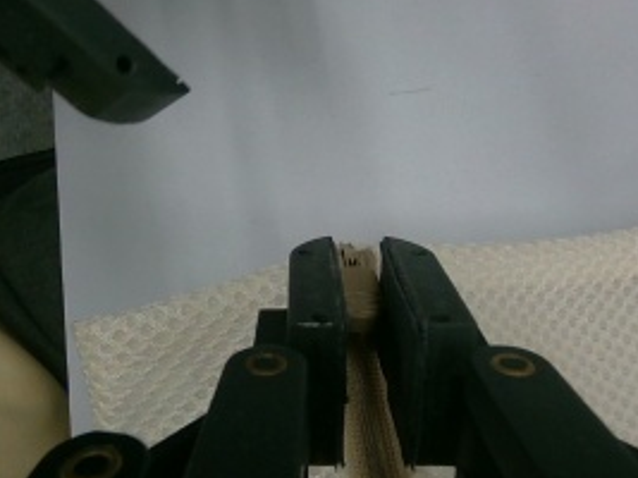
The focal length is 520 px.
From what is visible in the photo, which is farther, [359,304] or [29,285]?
[29,285]

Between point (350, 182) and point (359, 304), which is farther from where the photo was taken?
point (350, 182)

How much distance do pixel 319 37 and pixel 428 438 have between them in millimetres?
142

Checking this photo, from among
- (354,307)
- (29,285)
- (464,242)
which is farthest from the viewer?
(29,285)

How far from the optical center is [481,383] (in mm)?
65

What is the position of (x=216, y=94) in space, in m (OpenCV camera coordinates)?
(-0.034, -0.048, 0.172)

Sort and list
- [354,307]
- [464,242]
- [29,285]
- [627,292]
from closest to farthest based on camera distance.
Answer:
1. [354,307]
2. [627,292]
3. [464,242]
4. [29,285]

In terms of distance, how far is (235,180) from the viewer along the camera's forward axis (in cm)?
16.4

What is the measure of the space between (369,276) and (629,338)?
0.073 m

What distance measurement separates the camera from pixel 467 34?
0.174 meters

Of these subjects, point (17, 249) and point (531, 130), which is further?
point (17, 249)

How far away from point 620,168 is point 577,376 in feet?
0.230

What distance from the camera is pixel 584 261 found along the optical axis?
13.3 centimetres

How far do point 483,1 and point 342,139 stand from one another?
2.75 inches

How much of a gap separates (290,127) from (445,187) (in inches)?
2.08

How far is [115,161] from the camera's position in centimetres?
16.7

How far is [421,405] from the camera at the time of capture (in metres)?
0.073

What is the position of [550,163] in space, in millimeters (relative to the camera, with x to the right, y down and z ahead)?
(72, -23, 162)

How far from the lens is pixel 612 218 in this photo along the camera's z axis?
157mm

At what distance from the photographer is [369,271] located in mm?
98

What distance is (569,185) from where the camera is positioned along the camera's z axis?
0.160 metres

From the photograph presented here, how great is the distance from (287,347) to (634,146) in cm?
14.3

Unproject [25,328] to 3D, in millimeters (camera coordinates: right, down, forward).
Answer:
(-133, 41, 231)
